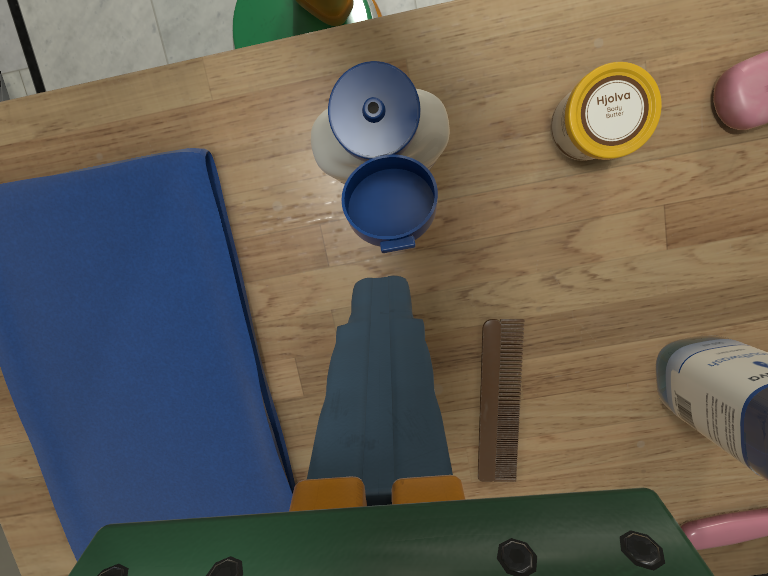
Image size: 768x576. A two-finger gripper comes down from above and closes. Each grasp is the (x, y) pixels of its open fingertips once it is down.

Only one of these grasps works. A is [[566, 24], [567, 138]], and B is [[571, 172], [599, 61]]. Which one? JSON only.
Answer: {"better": "B", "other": "finger_hits_object"}

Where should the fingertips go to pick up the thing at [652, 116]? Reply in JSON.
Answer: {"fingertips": [[576, 67], [611, 170]]}

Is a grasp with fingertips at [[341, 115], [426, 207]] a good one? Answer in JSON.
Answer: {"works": false, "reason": "too_narrow"}

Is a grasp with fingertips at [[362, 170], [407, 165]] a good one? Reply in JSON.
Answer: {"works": false, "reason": "too_narrow"}

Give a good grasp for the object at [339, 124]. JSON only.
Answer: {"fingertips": [[324, 173], [445, 151]]}

